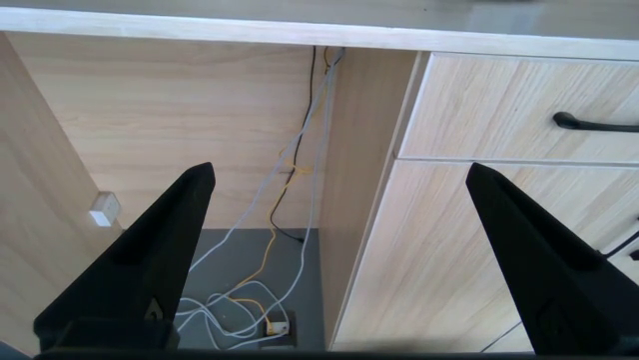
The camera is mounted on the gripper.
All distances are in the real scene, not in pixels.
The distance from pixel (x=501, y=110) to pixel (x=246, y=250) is 103.8 centimeters.
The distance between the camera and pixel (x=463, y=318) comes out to 80.1 centimeters.
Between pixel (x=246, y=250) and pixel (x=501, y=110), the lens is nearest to pixel (x=501, y=110).
